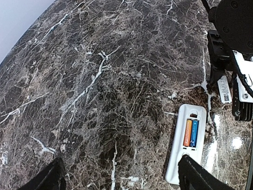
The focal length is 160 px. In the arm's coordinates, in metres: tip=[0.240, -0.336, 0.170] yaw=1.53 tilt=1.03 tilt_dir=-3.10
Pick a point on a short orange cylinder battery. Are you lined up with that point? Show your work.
Short orange cylinder battery: pixel (187, 132)
Spot straight below the gripper: (136, 172)
Error right in the image ≈ 0.084 m
Error up in the image ≈ 0.053 m
Image right, in the arm's axes = (cos(yaw), sin(yaw)) = (cos(1.53), sin(1.53)) = (0.041, 0.999)
Image up, in the arm's axes = (-sin(yaw), cos(yaw)) = (-0.999, 0.041)
Move = error right · image right + error up · image up = 0.084 · (0.041, 0.999) + 0.053 · (-0.999, 0.041) = (-0.050, 0.086) m
Goal = tip + move = (0.240, -0.336) + (-0.050, 0.086) = (0.190, -0.250) m
Length of the move = √((-0.050)² + 0.086²) = 0.099 m
Lined up (within 0.02 m)? 0.099 ≥ 0.02, so no
